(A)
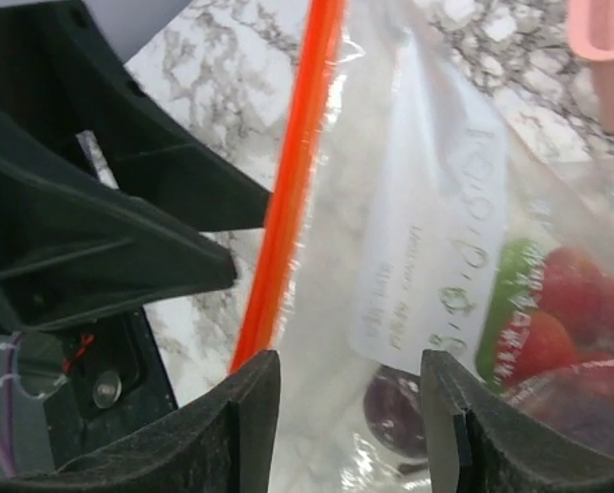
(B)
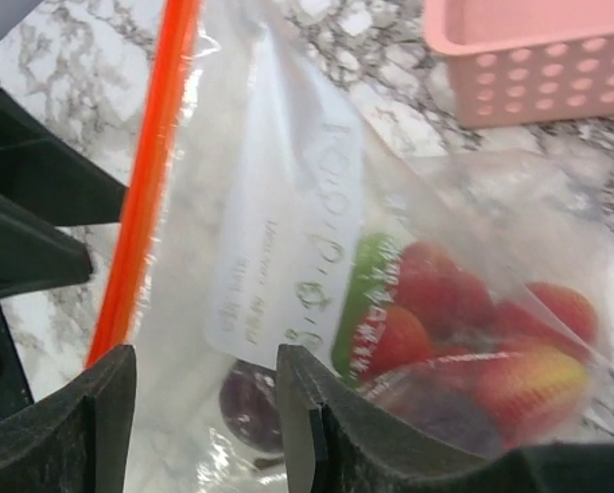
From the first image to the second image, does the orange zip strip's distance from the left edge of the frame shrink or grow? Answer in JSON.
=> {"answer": "shrink"}
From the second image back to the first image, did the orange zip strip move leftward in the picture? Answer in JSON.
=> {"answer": "no"}
